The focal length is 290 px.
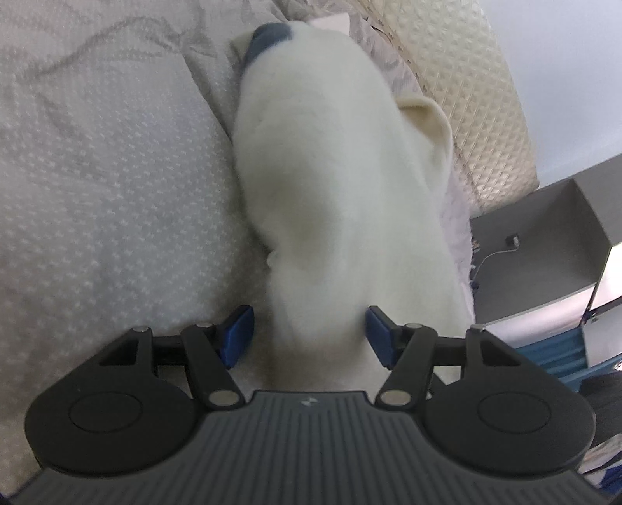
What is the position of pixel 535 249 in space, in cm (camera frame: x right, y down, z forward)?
(136.8, 3.4, 137.6)

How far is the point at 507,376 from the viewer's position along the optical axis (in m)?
0.06

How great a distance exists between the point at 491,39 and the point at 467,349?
121.1 centimetres

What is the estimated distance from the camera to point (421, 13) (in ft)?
2.34

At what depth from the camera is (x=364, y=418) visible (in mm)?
54

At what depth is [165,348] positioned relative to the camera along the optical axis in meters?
0.09

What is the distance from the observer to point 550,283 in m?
1.22

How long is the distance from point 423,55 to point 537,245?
131.5 cm

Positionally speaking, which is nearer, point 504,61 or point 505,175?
point 504,61

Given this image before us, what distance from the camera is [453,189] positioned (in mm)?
881

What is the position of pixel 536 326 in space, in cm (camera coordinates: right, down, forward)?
(146.7, 54.1, 140.1)

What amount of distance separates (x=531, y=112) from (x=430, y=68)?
1.944 feet

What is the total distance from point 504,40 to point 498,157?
1.785 feet

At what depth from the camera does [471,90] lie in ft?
2.93

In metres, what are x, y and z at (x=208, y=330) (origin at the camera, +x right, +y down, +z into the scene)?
(-0.039, 0.033, 0.102)

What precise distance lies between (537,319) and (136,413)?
6.375ft

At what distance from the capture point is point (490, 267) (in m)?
1.55

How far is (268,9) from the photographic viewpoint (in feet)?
1.13

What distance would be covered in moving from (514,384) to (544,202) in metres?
1.74

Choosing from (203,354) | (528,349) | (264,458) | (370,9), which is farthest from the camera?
(528,349)

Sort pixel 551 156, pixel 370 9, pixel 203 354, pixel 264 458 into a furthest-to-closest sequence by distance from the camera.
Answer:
pixel 551 156
pixel 370 9
pixel 203 354
pixel 264 458

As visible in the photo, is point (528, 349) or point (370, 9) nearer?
point (370, 9)

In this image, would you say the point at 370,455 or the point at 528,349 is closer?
the point at 370,455
